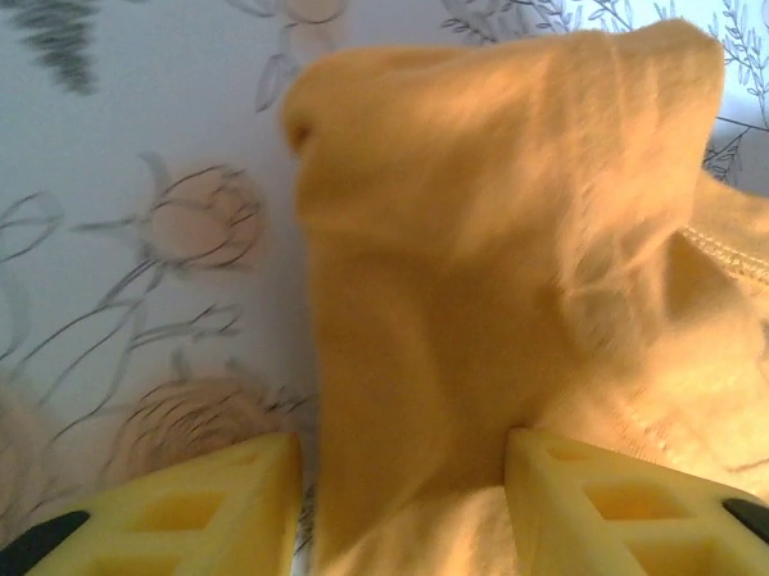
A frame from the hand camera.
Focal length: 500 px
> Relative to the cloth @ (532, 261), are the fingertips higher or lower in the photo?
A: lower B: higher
A
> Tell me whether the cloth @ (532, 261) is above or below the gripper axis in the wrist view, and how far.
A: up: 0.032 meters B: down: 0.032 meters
A
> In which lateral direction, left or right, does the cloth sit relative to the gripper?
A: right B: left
A
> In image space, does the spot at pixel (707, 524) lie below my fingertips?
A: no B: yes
B
